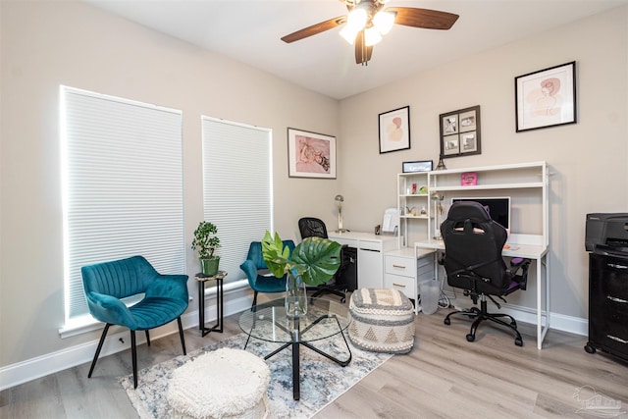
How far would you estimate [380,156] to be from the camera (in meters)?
4.14

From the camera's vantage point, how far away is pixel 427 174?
3.56 meters

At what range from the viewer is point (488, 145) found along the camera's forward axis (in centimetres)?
319

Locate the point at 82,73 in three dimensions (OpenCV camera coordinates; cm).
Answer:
(-185, -109, 235)

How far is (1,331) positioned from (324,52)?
3555 mm

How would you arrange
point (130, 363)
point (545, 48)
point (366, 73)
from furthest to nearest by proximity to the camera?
1. point (366, 73)
2. point (545, 48)
3. point (130, 363)

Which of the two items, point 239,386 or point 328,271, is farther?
point 328,271

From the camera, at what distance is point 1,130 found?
6.57 feet

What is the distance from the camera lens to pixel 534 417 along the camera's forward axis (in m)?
1.65

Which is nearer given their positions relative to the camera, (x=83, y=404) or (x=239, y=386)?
(x=239, y=386)

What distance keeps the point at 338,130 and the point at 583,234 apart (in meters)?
3.20

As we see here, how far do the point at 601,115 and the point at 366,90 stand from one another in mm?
2592

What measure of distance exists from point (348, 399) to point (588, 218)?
237cm

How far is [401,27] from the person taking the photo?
270cm

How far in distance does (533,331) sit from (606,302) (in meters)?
0.71

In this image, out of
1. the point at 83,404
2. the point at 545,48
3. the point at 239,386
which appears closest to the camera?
the point at 239,386

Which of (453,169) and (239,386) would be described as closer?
(239,386)

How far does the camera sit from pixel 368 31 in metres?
1.95

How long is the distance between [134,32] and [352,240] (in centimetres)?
313

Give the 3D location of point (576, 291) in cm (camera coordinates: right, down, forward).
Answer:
(242, 76, 270)

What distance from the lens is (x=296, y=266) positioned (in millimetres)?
2012

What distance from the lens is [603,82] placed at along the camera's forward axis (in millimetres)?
2518

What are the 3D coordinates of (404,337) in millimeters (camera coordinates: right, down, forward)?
(736, 1034, 2371)
